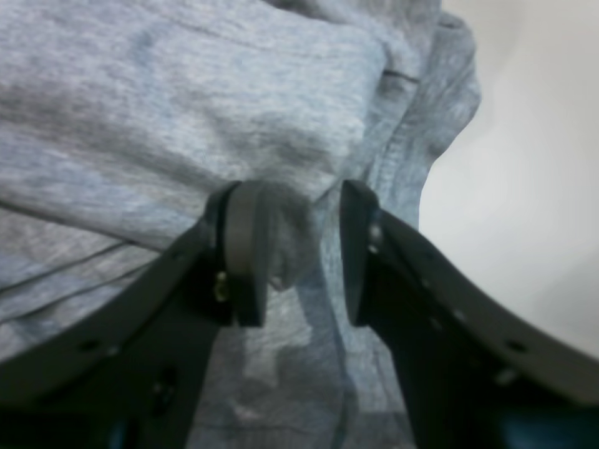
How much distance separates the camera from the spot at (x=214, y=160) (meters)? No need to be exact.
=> 0.12 m
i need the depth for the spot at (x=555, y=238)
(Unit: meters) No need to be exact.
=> 0.18 m
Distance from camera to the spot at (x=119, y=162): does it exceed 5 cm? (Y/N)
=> Y
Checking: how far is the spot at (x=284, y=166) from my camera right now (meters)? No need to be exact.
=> 0.12 m
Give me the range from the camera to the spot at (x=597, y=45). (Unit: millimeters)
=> 179 mm
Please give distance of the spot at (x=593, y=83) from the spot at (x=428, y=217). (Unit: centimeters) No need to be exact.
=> 13 cm
